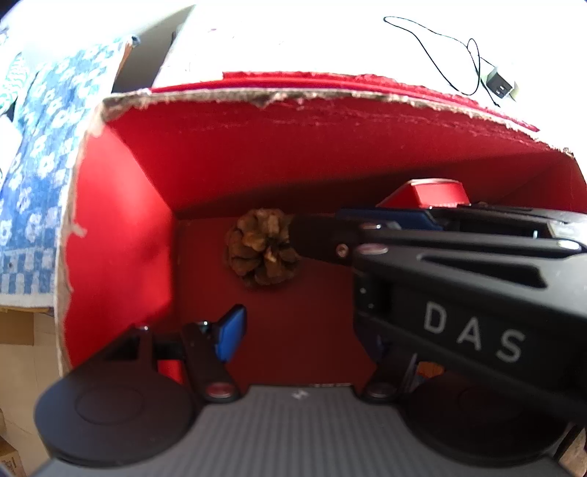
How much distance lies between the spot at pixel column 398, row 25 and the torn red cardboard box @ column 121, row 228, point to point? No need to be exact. ~564 mm
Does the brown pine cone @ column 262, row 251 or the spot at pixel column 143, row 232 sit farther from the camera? That would be the brown pine cone @ column 262, row 251.
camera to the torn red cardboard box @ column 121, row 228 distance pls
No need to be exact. Approximately 105 mm.
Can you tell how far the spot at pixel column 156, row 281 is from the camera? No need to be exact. 144 mm or so.
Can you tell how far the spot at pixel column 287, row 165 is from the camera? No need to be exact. 140 mm from the camera.
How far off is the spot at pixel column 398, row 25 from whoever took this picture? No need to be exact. Approximately 376 mm.
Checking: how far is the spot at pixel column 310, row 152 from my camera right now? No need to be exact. 131 mm, roughly.
